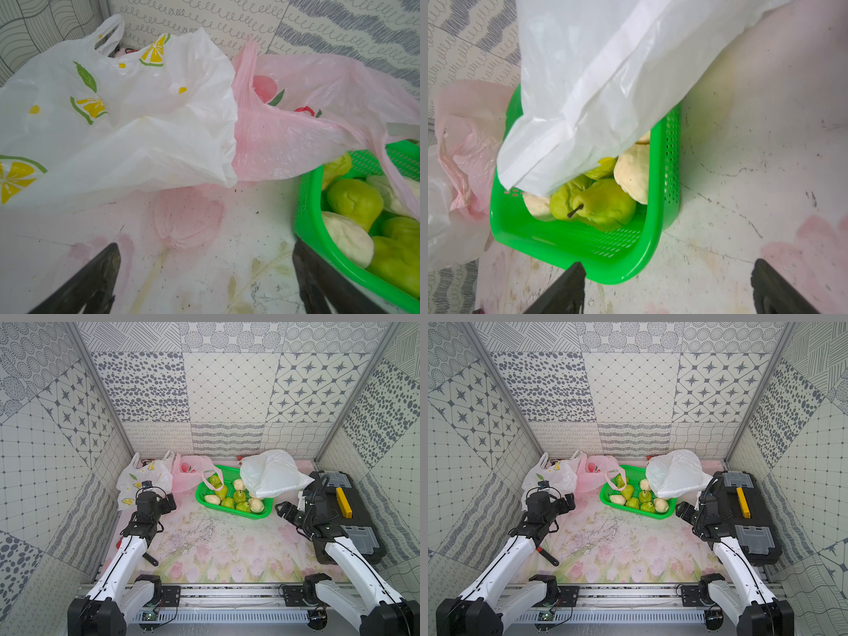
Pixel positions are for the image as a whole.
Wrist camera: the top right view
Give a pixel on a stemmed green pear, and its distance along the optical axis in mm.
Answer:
(605, 205), 249 mm

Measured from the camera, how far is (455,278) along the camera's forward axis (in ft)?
2.21

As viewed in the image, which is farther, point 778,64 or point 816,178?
point 778,64

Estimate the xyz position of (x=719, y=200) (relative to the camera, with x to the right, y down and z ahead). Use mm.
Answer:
(92, 46, 215)

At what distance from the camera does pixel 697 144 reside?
24.2 centimetres

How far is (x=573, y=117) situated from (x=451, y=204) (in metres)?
0.48

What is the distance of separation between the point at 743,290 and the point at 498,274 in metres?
0.61

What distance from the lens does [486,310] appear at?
582 mm

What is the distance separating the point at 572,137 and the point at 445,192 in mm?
468

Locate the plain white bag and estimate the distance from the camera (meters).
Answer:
(615, 60), 0.113 meters

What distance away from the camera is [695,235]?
0.750 ft

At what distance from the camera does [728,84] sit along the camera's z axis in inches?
9.01

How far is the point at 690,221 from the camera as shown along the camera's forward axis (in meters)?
0.23

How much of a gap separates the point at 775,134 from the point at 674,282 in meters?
0.20

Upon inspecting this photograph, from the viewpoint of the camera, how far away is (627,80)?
0.12m

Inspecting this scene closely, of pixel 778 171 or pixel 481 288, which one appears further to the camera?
pixel 481 288

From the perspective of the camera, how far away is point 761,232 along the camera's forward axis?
184mm

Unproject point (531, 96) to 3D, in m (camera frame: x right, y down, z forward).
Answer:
(-0.069, -0.037, 0.144)

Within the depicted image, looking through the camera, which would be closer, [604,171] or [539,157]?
[539,157]
